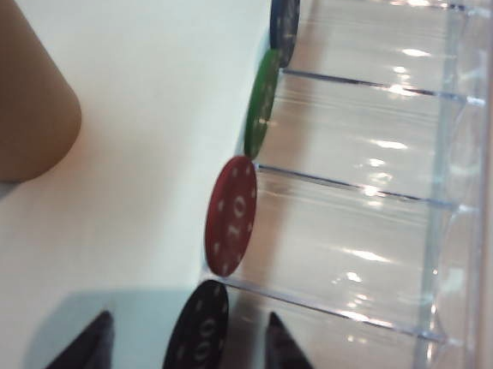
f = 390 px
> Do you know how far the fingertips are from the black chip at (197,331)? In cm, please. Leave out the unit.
1.0
